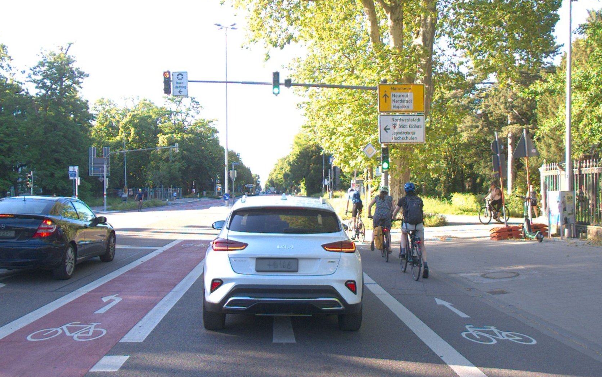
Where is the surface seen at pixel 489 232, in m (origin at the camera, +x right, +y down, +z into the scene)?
(6.31, 1.40, 19.64)

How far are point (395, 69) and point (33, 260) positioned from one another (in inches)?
664

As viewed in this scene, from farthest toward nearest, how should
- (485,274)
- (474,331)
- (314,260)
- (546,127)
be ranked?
(546,127), (485,274), (474,331), (314,260)

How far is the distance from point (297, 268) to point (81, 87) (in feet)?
222

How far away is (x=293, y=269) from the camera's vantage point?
6004 mm

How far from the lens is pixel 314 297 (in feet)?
19.6

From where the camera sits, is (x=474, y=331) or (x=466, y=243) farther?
(x=466, y=243)

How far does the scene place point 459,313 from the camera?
7.76 m

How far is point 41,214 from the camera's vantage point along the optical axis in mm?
9707

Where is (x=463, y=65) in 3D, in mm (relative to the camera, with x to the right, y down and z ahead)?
(7030, -5061, 25402)

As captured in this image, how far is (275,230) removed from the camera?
20.0ft

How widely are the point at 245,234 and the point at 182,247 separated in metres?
10.6

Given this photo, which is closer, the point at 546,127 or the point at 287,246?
the point at 287,246

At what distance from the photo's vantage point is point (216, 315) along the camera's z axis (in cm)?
630

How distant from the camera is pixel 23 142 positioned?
59.9 meters

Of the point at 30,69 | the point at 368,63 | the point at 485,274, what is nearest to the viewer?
the point at 485,274

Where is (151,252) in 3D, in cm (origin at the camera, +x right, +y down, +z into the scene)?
(-383, 156, 1493)

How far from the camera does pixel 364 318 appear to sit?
20.9 ft

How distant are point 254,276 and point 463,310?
3427 mm

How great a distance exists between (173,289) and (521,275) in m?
6.25

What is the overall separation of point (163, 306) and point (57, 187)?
57.7 meters

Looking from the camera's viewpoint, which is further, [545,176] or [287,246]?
[545,176]

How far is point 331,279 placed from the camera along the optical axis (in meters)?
6.03
